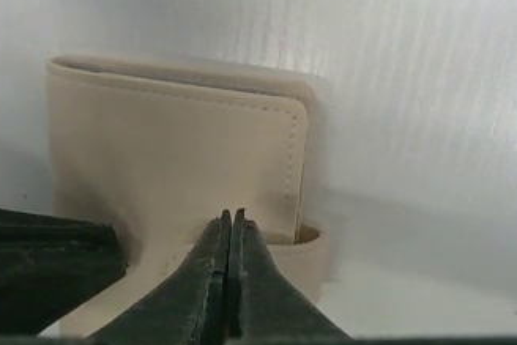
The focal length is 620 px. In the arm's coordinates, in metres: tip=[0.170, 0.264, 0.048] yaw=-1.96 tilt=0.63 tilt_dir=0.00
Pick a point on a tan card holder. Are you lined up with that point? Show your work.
Tan card holder: pixel (161, 147)
Where the gripper would land if lowered vertically: (257, 203)
Offset right in the picture ≈ -0.028 m
Offset up in the picture ≈ 0.015 m
Picture right, in the arm's axes = (cos(yaw), sin(yaw)) = (cos(-1.96), sin(-1.96)) = (-0.379, -0.925)
Picture up, in the arm's axes = (-sin(yaw), cos(yaw)) = (0.925, -0.379)
Move = offset right * picture right + offset up * picture up = -0.028 * (-0.379, -0.925) + 0.015 * (0.925, -0.379) = (0.024, 0.020) m
Goal = tip + move = (0.170, 0.264) + (0.024, 0.020) = (0.194, 0.284) m
Length of the move = sqrt(0.024^2 + 0.020^2) = 0.031 m
Lined up (within 0.02 m)? 0.031 >= 0.02, so no
